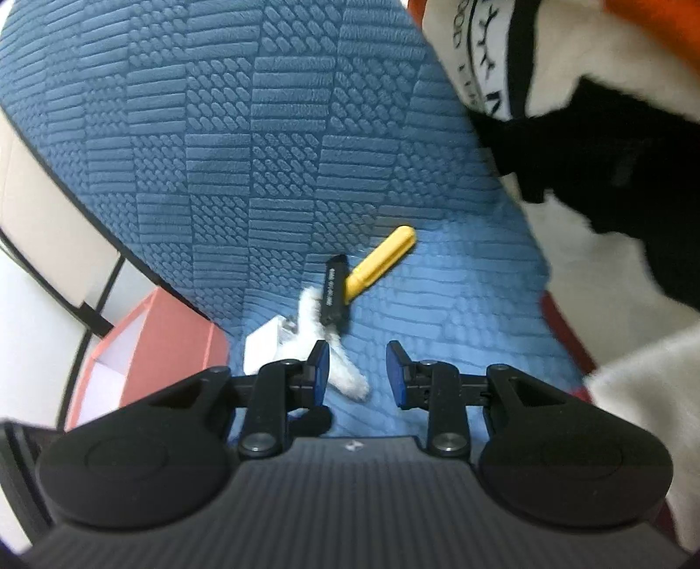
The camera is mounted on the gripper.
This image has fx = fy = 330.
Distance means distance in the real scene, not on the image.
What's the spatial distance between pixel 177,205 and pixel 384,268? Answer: 20.8 cm
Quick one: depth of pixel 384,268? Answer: 29.8 cm
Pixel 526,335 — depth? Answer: 19.0 cm
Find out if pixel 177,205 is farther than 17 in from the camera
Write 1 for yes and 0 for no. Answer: 0
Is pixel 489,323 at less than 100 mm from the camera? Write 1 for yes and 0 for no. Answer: 0
